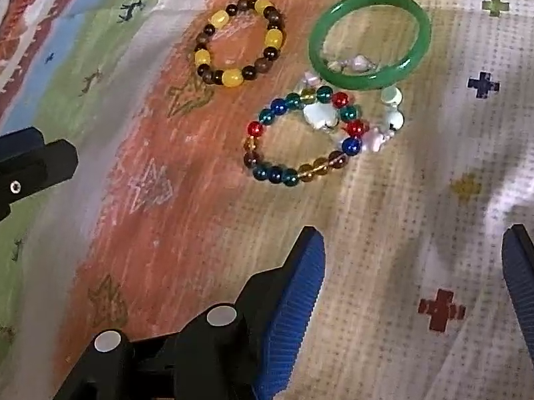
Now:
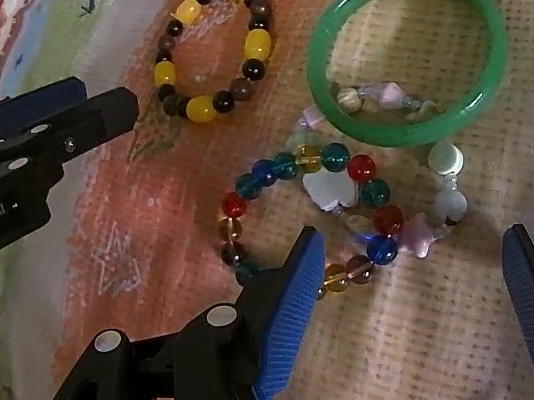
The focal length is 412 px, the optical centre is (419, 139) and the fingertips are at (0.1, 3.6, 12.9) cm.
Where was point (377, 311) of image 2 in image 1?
[346, 186]
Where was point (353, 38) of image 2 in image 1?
[337, 33]
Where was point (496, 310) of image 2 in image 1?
[422, 182]
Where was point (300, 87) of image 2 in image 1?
[303, 61]
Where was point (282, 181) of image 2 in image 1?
[290, 110]
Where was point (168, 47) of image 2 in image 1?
[204, 42]
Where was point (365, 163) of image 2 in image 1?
[343, 96]
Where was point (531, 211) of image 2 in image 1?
[441, 119]
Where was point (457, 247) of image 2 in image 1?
[397, 145]
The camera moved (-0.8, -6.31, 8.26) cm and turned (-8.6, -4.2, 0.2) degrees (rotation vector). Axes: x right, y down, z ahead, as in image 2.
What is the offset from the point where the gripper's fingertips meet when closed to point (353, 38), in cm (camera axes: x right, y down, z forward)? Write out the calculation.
Match in image 1: (337, 33)
Lens distortion: small
Corrected for the turn = (337, 33) rotated by (8.6, 4.2, -0.2) degrees = (364, -34)
Disparity in y = -34 - 38 = -72 px
Pixels from centre = -34 - 139 = -173 px
Depth = (focal length * move down - pixels from centre * move ahead) / disparity = (412 * (-6.31) - (-173) * 8.26) / (-72) = (-2599.72 - (-1428.98)) / (-72) = -1170.74 / (-72) = 16.3 cm
Right of the camera: about -2.7 cm
Down from the camera: about -4.1 cm
From the fingertips = (right, down, depth) - fingertips = (-2.7, -4.1, 16.3) - (0.1, 3.6, 12.9) = (-2.8, -7.7, 3.4) cm
Between the fingers? no
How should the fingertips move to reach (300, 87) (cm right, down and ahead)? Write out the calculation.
Match in image 1: (303, 61)
Lens distortion: small
Corrected for the turn = (303, 61) rotated by (8.6, 4.2, -0.2) degrees = (331, -3)
Disparity in y = -3 - 87 = -90 px
Pixels from centre = -3 - 139 = -142 px
Depth = (focal length * move down - pixels from centre * move ahead) / disparity = (412 * (-6.31) - (-142) * 8.26) / (-90) = (-2599.72 - (-1172.92)) / (-90) = -1426.8 / (-90) = 15.9 cm
Right of the camera: about -4.8 cm
Down from the camera: about -2.1 cm
From the fingertips = (right, down, depth) - fingertips = (-4.8, -2.1, 15.9) - (0.1, 3.6, 12.9) = (-4.9, -5.7, 3.0) cm
Between the fingers? no
